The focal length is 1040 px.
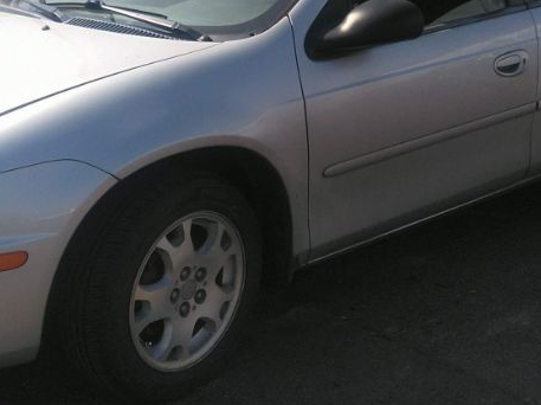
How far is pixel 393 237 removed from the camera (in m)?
4.53

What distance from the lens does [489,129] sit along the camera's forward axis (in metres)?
3.92

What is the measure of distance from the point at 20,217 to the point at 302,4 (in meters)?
1.21

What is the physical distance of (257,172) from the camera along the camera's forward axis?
128 inches

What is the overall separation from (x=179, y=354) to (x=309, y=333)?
24.8 inches

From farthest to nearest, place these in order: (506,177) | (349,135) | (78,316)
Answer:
1. (506,177)
2. (349,135)
3. (78,316)

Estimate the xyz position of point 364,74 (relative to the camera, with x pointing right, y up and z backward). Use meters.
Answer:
(0.31, 0.43, -3.43)

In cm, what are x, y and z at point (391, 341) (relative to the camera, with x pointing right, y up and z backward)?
(41, -47, -359)

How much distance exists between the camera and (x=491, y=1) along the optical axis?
3.97m

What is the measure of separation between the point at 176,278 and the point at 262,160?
450 millimetres

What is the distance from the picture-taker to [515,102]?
3985 millimetres

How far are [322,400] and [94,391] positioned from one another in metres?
0.68

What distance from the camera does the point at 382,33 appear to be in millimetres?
3286

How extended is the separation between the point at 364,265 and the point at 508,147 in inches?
29.4

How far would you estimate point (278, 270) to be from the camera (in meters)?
3.44

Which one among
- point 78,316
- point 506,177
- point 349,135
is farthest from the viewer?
point 506,177

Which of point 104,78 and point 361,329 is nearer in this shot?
point 104,78

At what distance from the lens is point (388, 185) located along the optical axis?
3.62 m

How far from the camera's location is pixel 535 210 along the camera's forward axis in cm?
489

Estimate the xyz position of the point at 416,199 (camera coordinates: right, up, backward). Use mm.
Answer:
(523, 12, -3746)

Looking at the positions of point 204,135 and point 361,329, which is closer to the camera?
point 204,135

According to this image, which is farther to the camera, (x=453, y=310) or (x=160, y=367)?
(x=453, y=310)

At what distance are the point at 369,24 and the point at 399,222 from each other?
0.79 m
